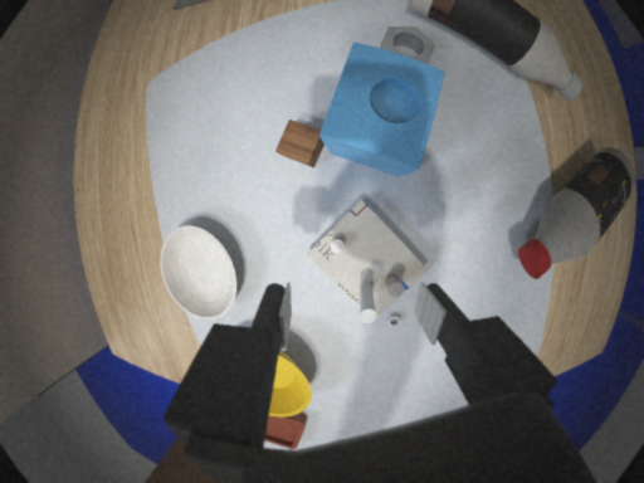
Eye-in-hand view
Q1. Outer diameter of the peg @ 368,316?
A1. 1.0 centimeters

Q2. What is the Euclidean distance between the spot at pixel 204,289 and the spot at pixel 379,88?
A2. 21.8 centimeters

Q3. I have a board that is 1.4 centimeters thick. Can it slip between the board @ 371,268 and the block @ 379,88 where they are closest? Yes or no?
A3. yes

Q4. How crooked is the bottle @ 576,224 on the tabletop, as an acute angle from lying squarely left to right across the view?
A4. 33 degrees

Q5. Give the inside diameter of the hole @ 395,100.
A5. 2.7 centimeters

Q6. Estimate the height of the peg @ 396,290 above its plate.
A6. 1.9 centimeters

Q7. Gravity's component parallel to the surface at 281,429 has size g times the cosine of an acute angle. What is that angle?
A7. 89 degrees

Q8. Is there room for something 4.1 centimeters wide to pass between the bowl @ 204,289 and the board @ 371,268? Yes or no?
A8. yes

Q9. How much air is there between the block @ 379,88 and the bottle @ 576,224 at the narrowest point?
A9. 11.1 centimeters

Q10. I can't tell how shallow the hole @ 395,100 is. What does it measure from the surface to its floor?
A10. 0.7 centimeters

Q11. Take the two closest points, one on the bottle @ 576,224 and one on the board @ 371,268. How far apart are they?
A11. 8.1 centimeters

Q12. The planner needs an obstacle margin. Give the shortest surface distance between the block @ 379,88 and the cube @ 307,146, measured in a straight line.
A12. 0.6 centimeters

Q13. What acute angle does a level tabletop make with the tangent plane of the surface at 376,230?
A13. 0 degrees

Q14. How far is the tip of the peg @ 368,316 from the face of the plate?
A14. 4.2 centimeters

